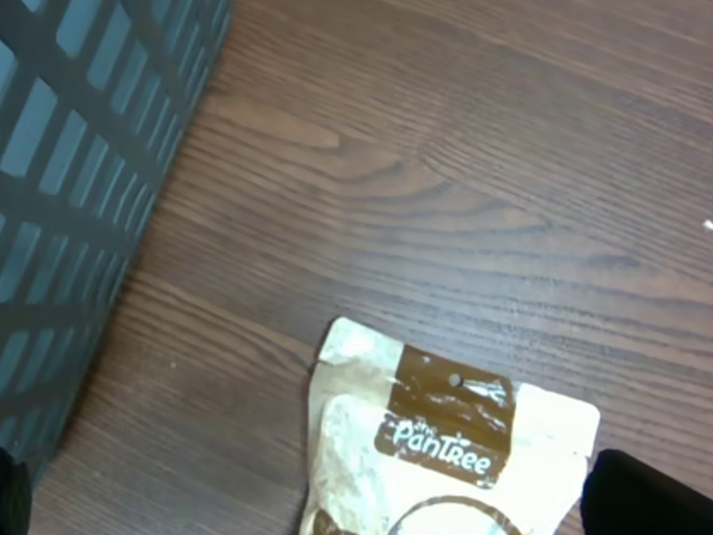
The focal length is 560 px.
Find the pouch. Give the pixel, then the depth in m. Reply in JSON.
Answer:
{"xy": [457, 464], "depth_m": 0.306}

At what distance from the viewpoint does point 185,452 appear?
12.24 inches

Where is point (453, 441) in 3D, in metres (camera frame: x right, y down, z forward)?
(0.052, 0.094, 0.306)

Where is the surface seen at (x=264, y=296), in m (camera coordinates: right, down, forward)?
(-0.055, 0.017, 0.323)

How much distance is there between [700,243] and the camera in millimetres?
345

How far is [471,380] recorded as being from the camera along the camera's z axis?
0.324 meters

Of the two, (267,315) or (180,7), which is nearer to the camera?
(180,7)

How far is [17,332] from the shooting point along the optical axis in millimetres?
188

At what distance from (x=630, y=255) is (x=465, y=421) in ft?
0.448

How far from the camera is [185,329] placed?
0.318 metres

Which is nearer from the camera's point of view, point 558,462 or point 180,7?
point 180,7

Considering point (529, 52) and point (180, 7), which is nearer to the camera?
point (180, 7)

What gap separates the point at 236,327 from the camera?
1.051 feet

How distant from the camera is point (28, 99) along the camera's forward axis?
0.472 feet

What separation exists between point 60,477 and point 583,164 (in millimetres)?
359

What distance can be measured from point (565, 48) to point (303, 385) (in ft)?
0.833

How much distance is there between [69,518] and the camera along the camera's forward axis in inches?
11.89

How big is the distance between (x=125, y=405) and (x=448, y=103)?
0.263m
